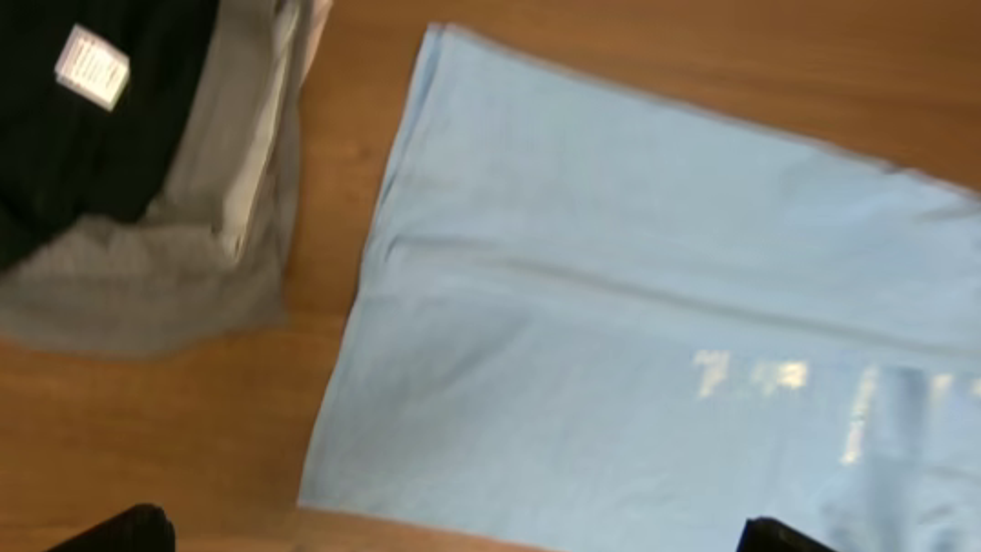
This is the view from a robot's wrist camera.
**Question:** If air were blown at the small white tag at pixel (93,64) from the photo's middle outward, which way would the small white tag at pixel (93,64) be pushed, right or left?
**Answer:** left

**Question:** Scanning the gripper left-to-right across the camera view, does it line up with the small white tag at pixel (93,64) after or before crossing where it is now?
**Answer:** before

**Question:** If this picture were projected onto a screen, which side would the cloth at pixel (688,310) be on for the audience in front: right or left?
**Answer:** right

